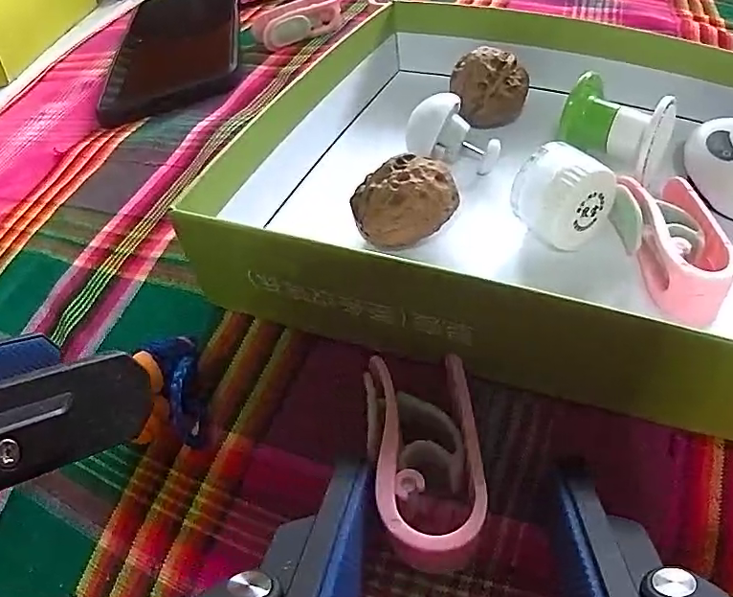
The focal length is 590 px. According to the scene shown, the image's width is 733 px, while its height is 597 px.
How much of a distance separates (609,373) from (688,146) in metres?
0.103

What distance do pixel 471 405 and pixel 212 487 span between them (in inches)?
2.56

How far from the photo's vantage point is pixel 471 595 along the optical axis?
0.352 feet

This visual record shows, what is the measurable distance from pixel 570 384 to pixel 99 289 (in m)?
0.150

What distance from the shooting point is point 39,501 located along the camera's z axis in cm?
13.5

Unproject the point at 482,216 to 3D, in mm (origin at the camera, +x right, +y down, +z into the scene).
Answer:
(35, -25, 177)

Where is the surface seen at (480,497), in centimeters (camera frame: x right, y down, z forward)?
(2.2, 4.0, 11.2)

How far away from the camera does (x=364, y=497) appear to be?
105 millimetres

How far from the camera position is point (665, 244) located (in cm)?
13.5

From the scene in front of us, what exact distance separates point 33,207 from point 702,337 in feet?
0.829

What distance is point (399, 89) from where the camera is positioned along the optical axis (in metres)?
0.235

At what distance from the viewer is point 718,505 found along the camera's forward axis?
10.8cm

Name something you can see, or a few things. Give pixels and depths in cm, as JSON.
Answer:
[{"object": "green box", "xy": [553, 353], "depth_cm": 11.9}, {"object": "pink clip", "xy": [429, 487], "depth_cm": 12.3}]

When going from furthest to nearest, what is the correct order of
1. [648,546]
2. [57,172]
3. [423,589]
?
[57,172], [423,589], [648,546]

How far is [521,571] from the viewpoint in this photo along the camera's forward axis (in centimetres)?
10.9

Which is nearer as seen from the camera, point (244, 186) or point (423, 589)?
point (423, 589)

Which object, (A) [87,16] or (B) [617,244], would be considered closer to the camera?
(B) [617,244]

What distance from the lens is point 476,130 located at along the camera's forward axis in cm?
20.8
